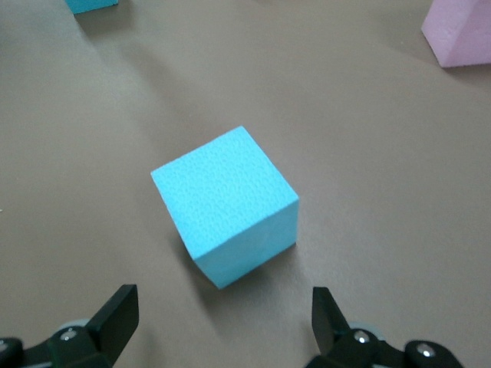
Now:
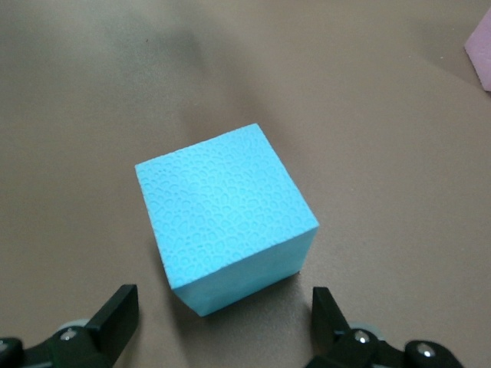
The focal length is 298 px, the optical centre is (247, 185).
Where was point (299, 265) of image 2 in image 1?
[294, 236]
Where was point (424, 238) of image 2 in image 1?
[398, 201]
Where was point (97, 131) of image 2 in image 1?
[110, 150]
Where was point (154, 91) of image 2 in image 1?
[153, 109]
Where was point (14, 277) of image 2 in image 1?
[63, 278]
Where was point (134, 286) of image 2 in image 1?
on the gripper
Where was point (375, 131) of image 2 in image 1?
[348, 117]
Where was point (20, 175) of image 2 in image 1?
[52, 196]
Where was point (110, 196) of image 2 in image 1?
[130, 203]
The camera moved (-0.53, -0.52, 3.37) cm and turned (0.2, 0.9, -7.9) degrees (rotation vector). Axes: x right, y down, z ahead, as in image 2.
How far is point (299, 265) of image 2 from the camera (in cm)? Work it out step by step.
Match in image 1: (294, 236)
Lens distortion: small
Corrected for the turn = (294, 236) rotated by (-0.2, -0.9, 7.9) degrees = (282, 243)
Disparity in y = 243 − 265 = -22 px
Pixels from centre = 243 − 185 = 58 px
Depth = (focal length × move down − pixels from centre × move ahead) / disparity = (298 × (-0.52) − 58 × 3.37) / (-22) = (-154.96 − 195.46) / (-22) = -350.42 / (-22) = 15.9 cm
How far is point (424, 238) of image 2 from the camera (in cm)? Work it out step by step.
Match in image 1: (398, 201)
Lens distortion: small
Corrected for the turn = (398, 201) rotated by (-0.2, -0.9, 7.9) degrees = (389, 222)
Disparity in x = 389 − 424 = -35 px
Pixels from centre = 389 − 247 = 142 px
Depth = (focal length × move right − pixels from centre × move ahead) / disparity = (298 × (-0.53) − 142 × 3.37) / (-35) = (-157.94 − 478.54) / (-35) = -636.48 / (-35) = 18.2 cm
